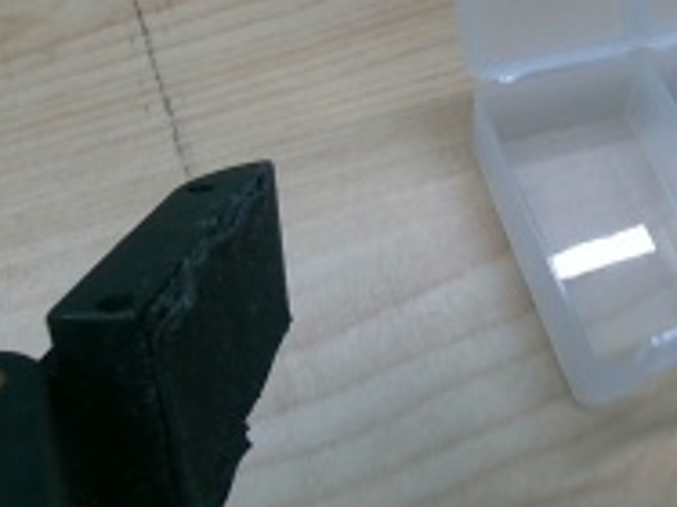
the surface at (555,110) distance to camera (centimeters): 19.0
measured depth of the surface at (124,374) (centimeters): 7.6
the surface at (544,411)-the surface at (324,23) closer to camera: surface at (544,411)
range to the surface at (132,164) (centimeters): 19.0
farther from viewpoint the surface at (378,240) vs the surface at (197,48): surface at (197,48)
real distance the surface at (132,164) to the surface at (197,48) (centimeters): 3.7
